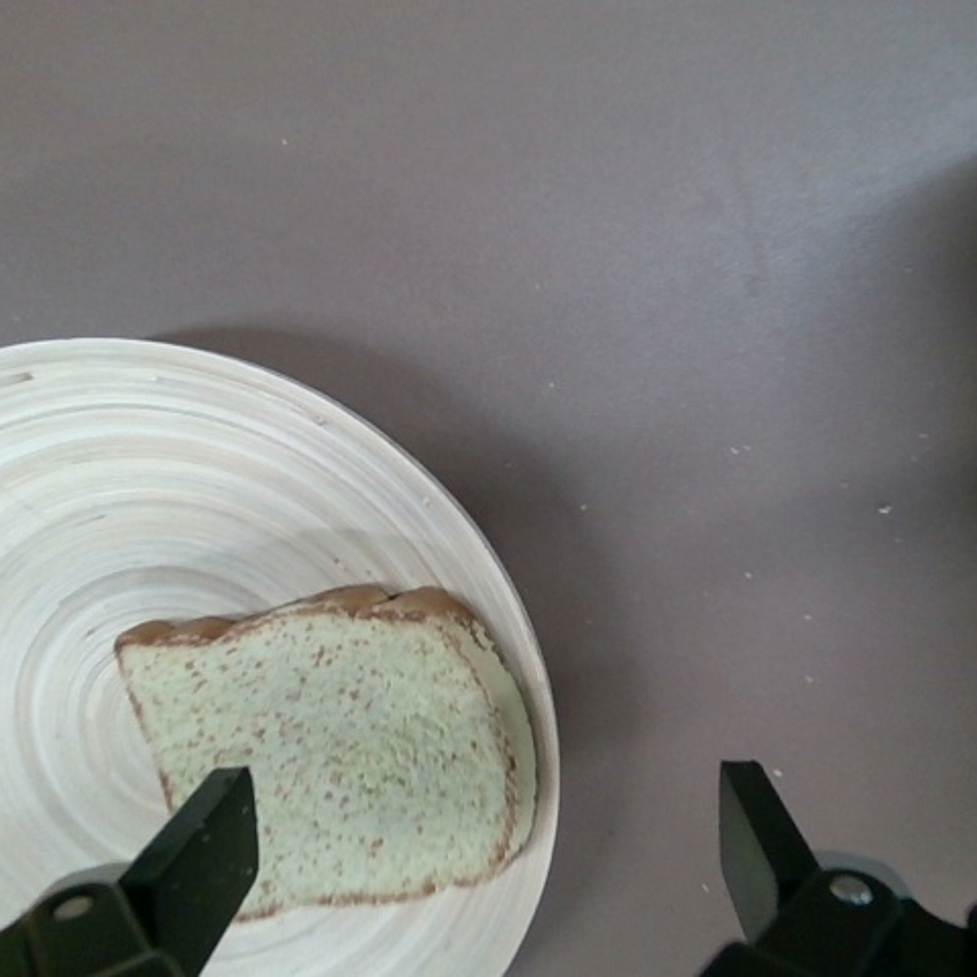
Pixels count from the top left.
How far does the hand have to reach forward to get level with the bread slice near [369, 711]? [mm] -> About 103 mm
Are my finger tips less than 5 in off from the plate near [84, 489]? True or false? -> False
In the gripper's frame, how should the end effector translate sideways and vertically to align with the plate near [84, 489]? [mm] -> Left by 155 mm / up by 46 mm
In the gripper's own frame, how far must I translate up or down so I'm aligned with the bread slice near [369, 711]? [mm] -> Down by 27 mm
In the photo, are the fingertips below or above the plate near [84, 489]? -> Below
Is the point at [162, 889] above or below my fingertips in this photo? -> Below
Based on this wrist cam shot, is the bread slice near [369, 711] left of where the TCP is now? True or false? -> True
